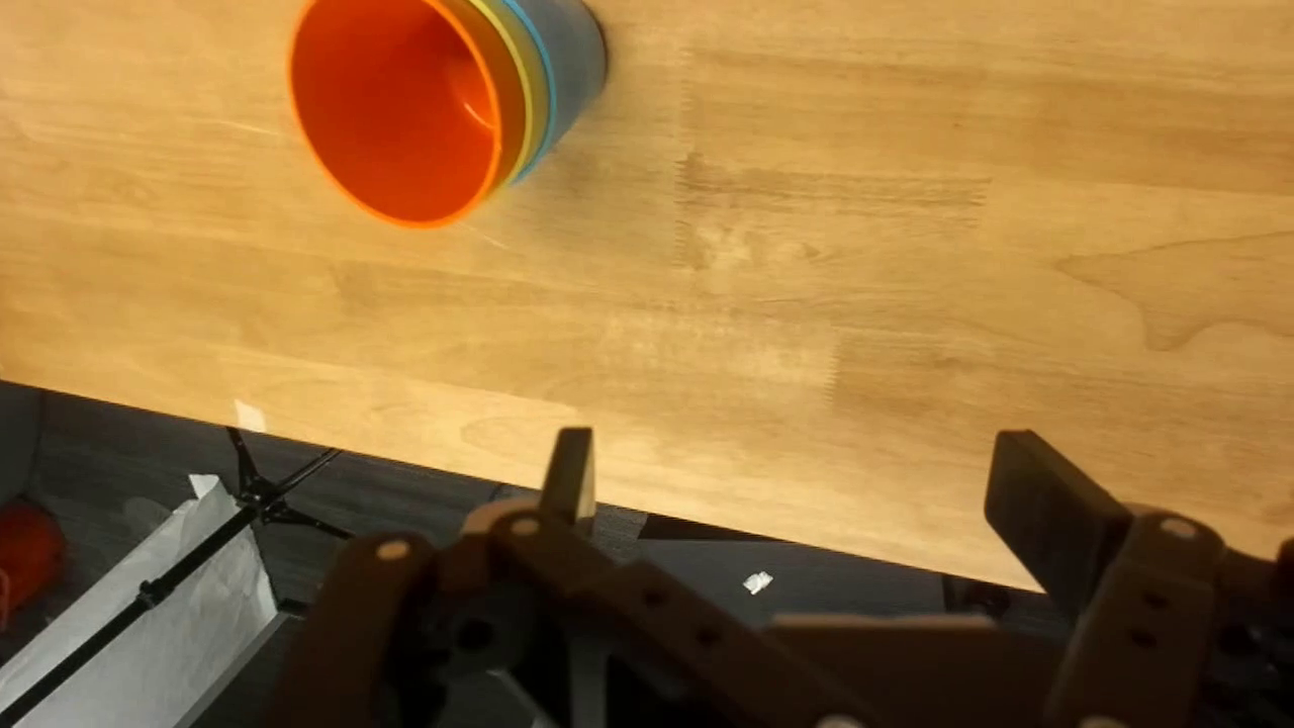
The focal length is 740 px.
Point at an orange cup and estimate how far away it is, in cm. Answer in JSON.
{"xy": [401, 72], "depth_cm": 29.9}
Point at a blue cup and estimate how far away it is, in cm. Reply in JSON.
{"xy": [577, 57], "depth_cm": 29.2}
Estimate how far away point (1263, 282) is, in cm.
29.8
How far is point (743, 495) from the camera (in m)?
0.43
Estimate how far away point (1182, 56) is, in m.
0.27
